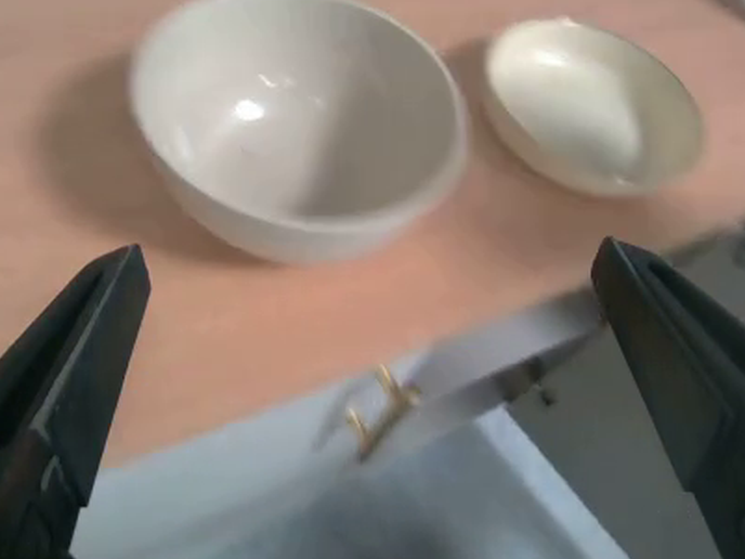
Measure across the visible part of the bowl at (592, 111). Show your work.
Physical span ≈ 14.3 cm
Edge pixels: (485, 58), (694, 162)
Span in the image = √((694 - 485)² + (162 - 58)²) = 233 px
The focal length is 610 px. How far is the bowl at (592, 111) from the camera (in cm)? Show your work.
Depth = focal length · physical span / span in the image = 610 · 14.3 / 233 = 37.4 cm
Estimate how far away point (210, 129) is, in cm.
31.1
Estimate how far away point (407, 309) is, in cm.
31.3
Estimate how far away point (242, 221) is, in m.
0.241
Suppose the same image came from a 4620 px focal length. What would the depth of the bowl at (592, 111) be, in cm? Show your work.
Depth = focal length · physical span / span in the image = 4620 · 14.3 / 233 = 283.5 cm
